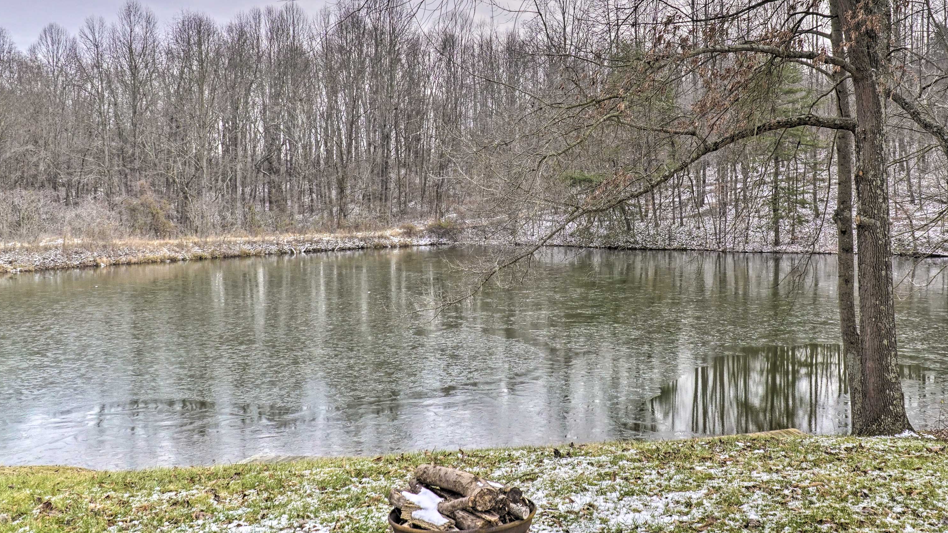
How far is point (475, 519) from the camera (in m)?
3.365
